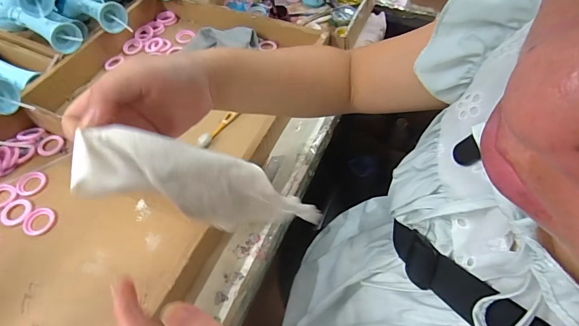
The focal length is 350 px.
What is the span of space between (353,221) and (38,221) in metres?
0.431

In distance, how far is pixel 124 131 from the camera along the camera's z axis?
0.229 meters

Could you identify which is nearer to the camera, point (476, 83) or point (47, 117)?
point (476, 83)

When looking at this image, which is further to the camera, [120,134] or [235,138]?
[235,138]

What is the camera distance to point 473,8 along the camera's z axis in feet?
0.774

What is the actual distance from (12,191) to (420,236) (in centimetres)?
51.3

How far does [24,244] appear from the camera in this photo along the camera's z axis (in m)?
0.422

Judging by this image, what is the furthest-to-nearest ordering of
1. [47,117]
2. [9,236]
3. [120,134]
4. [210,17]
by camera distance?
[210,17], [47,117], [9,236], [120,134]

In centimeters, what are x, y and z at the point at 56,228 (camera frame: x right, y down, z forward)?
(-29.9, 8.4, 43.6)

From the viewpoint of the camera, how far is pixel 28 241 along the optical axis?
42.4cm

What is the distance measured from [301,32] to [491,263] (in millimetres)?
491

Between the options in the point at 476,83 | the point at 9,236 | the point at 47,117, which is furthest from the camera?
the point at 47,117

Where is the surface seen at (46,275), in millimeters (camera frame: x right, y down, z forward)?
(-287, 132, 404)

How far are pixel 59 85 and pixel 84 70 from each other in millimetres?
49

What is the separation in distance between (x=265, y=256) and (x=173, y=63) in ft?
0.873

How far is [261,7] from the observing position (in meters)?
0.701

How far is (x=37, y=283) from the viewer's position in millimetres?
398

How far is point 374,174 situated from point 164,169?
92.1 centimetres

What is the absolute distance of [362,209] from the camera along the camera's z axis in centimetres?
53.4

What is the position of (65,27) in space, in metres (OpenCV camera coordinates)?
(-0.361, -0.219, 0.536)

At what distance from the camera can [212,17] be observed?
2.167 feet

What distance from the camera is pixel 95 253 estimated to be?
0.420 meters
